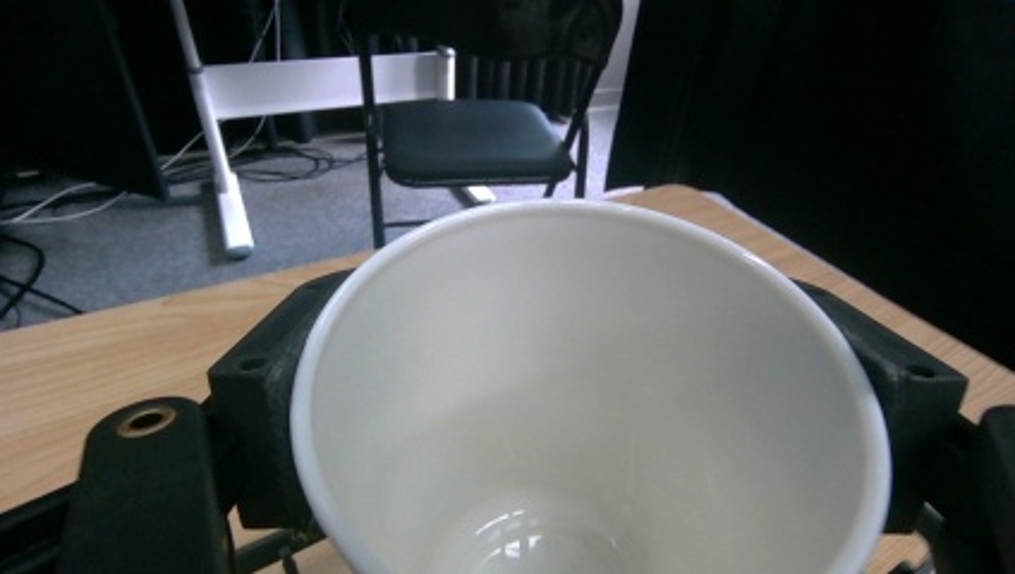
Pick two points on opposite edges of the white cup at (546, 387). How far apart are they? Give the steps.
Real span ≈ 7.7 cm
Edges: (295, 387), (870, 387)
Apparent span = 870 − 295 = 575 px
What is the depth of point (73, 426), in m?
0.265
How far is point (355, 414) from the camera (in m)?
0.082
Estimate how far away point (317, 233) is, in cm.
158.6
